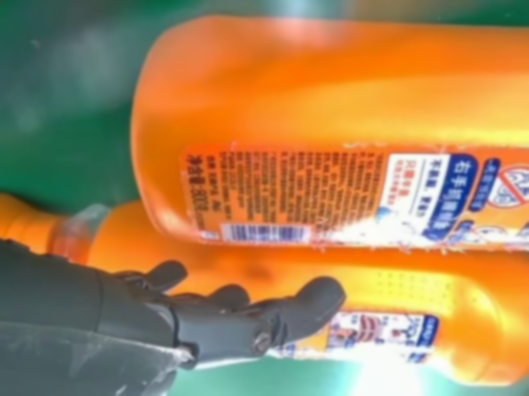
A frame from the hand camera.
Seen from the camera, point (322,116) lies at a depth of 13.8 cm.
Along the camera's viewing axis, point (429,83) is 13.8 cm out.
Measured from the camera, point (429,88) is 13.8 cm away.
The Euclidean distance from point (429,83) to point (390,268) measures 9.9 cm.
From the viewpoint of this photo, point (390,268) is 20.6 cm away.
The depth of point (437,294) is 20.8 cm.
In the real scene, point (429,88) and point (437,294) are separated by 11.2 cm, point to point.
